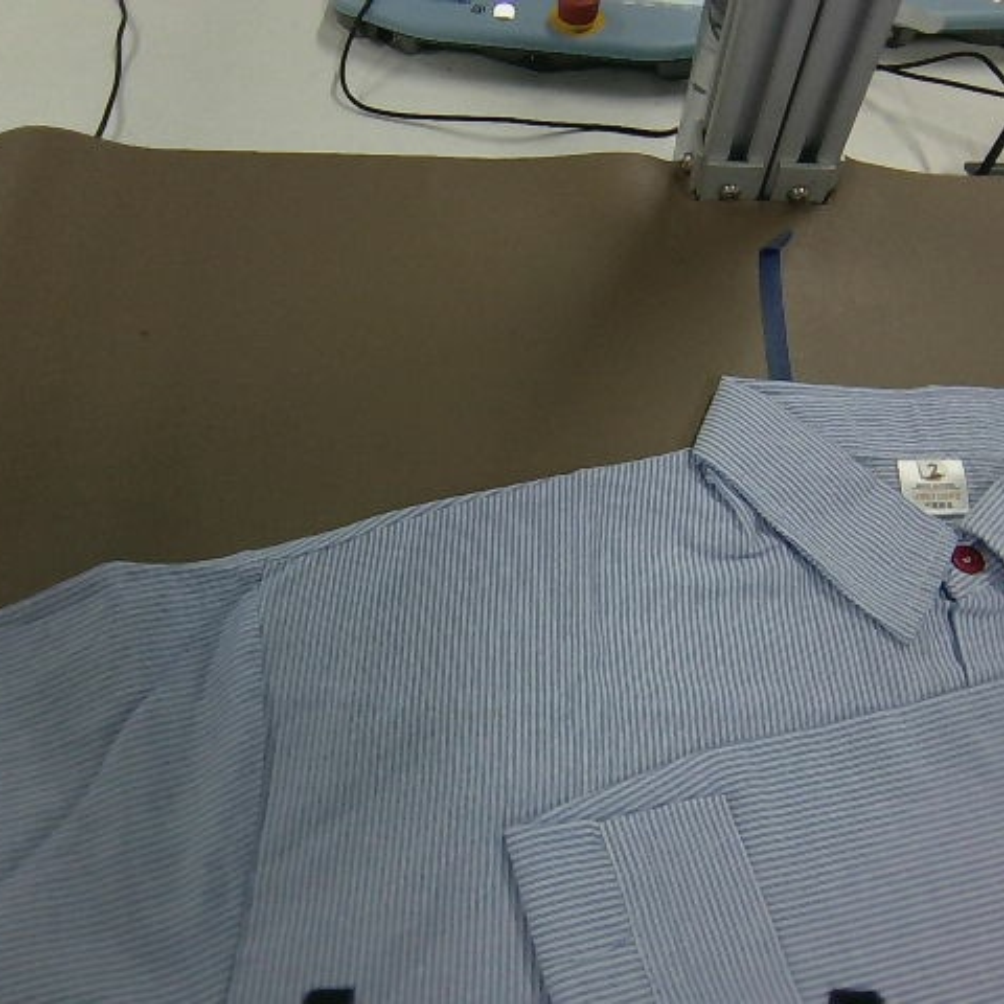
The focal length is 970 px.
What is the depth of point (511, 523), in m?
0.375
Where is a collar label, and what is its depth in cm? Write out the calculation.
Position in the image: (933, 486)
Edges: (900, 487), (967, 487)
Apparent size = 967 − 900 = 67 px
Physical size ≈ 2.6 cm
Depth = focal length × physical size / apparent size = 970 × 2.6 / 67 = 37.6 cm
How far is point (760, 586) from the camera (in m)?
0.361
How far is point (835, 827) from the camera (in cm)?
31.9
